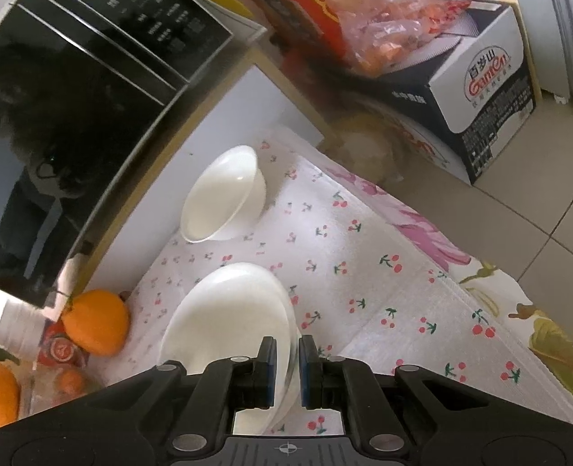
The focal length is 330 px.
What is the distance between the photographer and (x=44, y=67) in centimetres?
25.8

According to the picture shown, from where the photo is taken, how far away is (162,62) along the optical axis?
1.025 ft

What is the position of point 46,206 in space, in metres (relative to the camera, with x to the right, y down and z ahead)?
(-0.288, -0.039, 0.331)

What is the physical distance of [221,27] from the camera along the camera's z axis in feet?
1.045

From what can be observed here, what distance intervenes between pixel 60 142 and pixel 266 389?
36.7 cm

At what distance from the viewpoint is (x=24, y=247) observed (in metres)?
0.334

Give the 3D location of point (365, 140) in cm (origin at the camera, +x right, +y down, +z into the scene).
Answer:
(14.7, -17.4, 60.2)

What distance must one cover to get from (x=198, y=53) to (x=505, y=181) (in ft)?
1.676

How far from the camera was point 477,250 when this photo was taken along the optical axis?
0.482 m

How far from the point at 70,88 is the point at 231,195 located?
0.228 m

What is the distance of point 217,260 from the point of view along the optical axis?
35.6 centimetres

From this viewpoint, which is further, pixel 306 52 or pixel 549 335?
pixel 306 52

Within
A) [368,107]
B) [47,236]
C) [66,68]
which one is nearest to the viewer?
[66,68]

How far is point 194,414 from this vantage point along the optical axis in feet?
0.203

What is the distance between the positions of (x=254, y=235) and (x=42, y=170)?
26.4 cm

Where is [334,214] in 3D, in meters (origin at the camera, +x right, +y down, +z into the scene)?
(0.039, -0.015, 0.270)

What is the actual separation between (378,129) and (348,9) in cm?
24.1

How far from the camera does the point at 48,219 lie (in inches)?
13.31

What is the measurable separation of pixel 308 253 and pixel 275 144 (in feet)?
0.533

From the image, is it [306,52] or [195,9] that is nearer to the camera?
[195,9]

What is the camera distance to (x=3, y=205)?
0.301 metres

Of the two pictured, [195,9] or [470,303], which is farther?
[195,9]

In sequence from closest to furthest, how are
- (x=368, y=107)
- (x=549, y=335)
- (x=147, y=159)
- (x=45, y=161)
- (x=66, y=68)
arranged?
(x=549, y=335) < (x=66, y=68) < (x=45, y=161) < (x=147, y=159) < (x=368, y=107)
